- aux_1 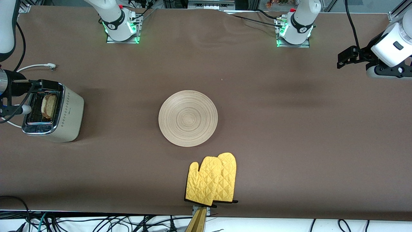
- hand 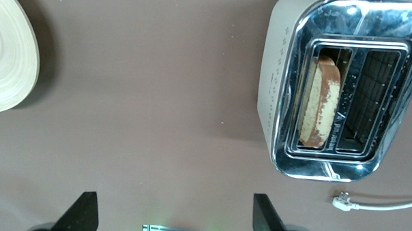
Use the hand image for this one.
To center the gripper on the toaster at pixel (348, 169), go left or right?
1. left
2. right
2

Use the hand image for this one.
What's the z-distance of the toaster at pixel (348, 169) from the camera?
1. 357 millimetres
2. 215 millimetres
1

